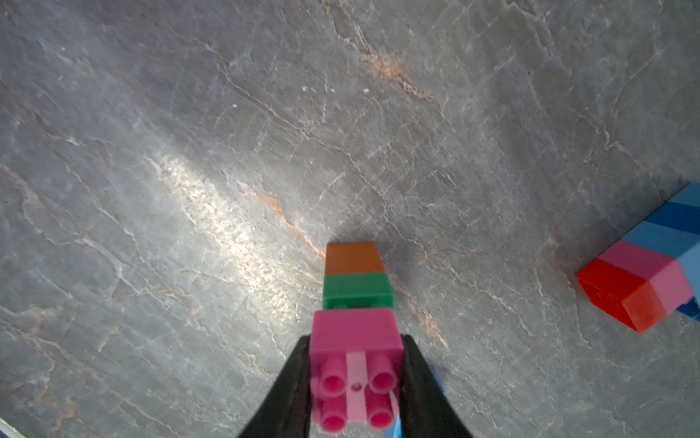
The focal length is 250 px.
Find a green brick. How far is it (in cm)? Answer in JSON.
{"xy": [351, 291], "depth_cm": 10.7}
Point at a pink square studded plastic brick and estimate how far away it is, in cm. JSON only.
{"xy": [356, 347], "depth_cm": 7.7}
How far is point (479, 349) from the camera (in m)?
0.188
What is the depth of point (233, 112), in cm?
13.5
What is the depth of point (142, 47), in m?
0.124
